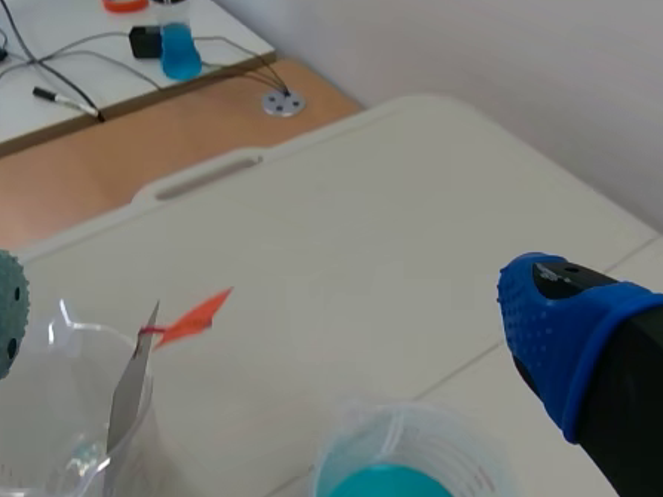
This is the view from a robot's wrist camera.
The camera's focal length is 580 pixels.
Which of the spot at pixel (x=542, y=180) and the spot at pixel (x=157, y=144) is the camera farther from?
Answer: spot at pixel (x=157, y=144)
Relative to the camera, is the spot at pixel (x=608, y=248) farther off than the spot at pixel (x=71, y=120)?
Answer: no
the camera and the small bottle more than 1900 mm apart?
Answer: no
